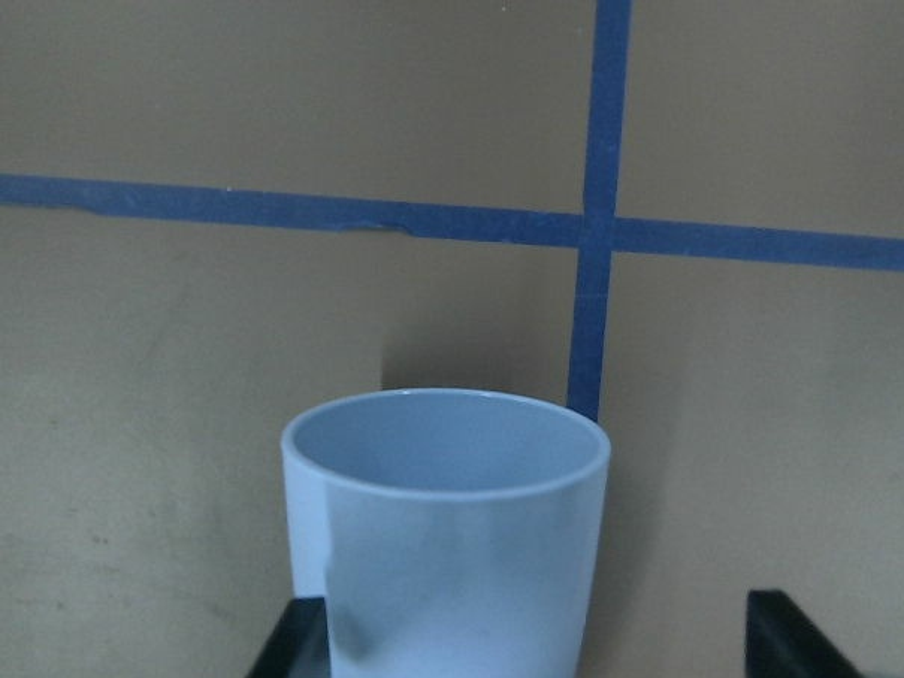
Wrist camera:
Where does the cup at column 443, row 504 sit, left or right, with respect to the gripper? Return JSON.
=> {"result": "left"}
